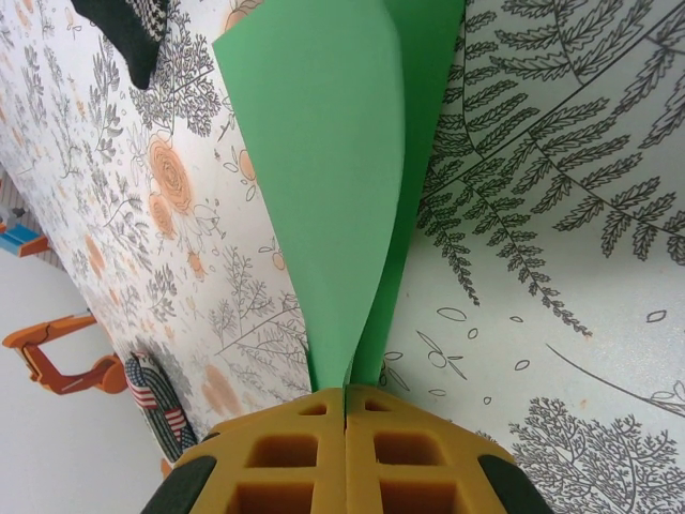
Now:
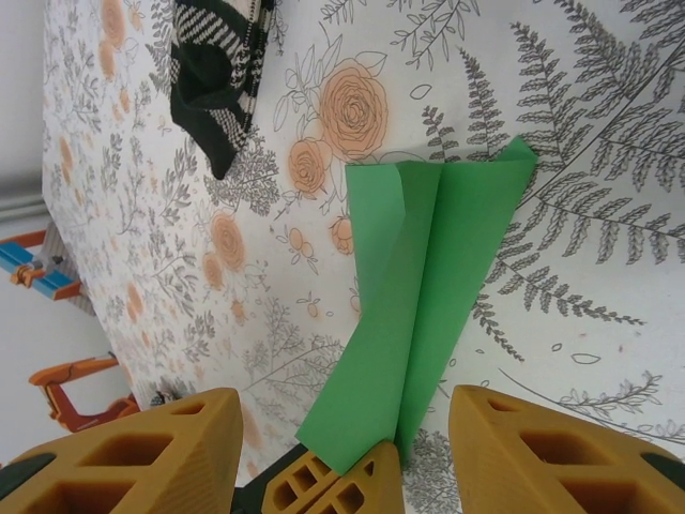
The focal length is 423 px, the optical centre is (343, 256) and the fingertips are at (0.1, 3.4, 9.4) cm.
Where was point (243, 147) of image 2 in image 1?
[165, 35]
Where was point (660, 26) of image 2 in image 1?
out of view
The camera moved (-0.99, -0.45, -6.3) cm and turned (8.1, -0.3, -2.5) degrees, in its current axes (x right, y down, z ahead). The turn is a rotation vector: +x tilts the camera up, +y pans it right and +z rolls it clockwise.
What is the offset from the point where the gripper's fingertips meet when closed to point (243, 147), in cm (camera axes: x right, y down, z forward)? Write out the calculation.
In image 1: (165, 35)
Lens distortion: small
Without the rotation = (165, 35) rotated by (-8.1, 0.3, 2.5) degrees = (186, 100)
Disparity in x = 186 - 243 = -57 px
Pixels from centre = 186 - 343 = -157 px
Depth = (focal length × move right - pixels from centre × move ahead) / disparity = (423 × (-0.99) - (-157) × (-6.3)) / (-57) = (-418.77 - 989.1) / (-57) = -1407.87 / (-57) = 24.7 cm
Right of the camera = (x - centre x) × depth / focal length = (243 - 343) × 24.7 / 423 = -5.8 cm
Down from the camera = (y - centre y) × depth / focal length = (147 - 256) × 24.7 / 423 = -6.4 cm
Offset = (right, down, depth) - fingertips = (-5.8, -6.4, 24.7) - (0.1, 3.4, 9.4) = (-5.9, -9.8, 15.3) cm
Between the fingers? no
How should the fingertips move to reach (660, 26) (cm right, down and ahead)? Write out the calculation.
In image 1: out of view, so can't triangulate
Estimated depth ≈ 10.3 cm
Right of the camera = (x - centre x) × depth / focal length = (660 - 343) × 10.3 / 423 = 7.7 cm
Down from the camera = (y - centre y) × depth / focal length = (26 - 256) × 10.3 / 423 = -5.6 cm
Offset = (right, down, depth) - fingertips = (7.7, -5.6, 10.3) - (0.1, 3.4, 9.4) = (7.6, -9.0, 0.9) cm
Between the fingers? no
